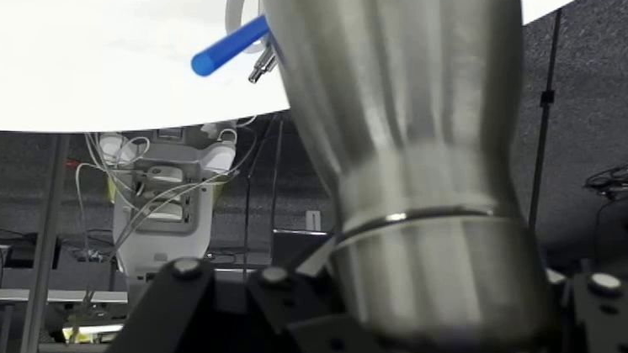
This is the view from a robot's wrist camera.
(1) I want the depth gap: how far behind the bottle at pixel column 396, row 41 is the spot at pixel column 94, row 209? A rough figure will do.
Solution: 369 cm
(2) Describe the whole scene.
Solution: A shiny metal container with a curved body fills much of the view, close to the camera, with dark gripper parts along the bottom edge. Near it, a blue rod-like object and a small metal-tipped item show against a white surface. Behind are a white machine with loose cables, some poles and a dark grey background.
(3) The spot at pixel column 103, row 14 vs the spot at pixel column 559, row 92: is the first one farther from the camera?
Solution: nope
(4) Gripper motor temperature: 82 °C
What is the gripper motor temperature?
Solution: The gripper motor temperature is 82 °C.
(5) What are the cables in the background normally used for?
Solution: Carrying power or data.
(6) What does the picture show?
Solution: It shows a close-up of a silver metal container by a robot gripper, with a white surface and cabled equipment behind it.
